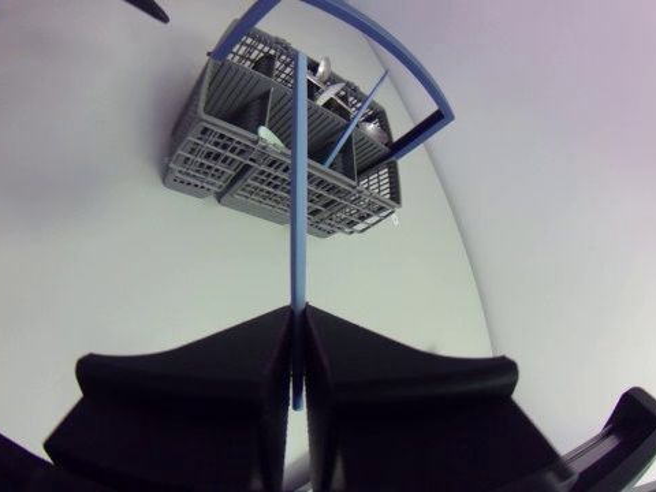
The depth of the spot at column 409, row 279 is 50 cm.
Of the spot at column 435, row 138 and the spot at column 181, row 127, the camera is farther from the spot at column 435, row 138.
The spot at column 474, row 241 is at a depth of 69 cm.
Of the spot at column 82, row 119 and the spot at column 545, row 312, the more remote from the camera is the spot at column 545, row 312.
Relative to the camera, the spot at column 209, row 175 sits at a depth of 24 cm.
